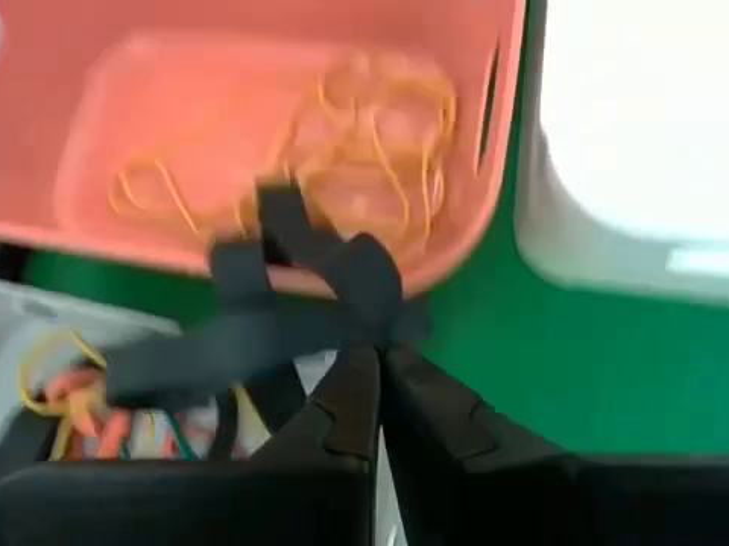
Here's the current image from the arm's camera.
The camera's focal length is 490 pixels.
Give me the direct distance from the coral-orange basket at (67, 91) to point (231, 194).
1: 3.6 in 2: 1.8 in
1
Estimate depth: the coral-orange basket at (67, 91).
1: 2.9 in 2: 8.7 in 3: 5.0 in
2
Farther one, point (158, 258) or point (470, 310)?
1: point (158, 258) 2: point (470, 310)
2
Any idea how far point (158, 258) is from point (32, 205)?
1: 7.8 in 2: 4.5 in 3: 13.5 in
2
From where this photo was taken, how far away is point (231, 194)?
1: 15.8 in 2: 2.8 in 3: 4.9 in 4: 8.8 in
4
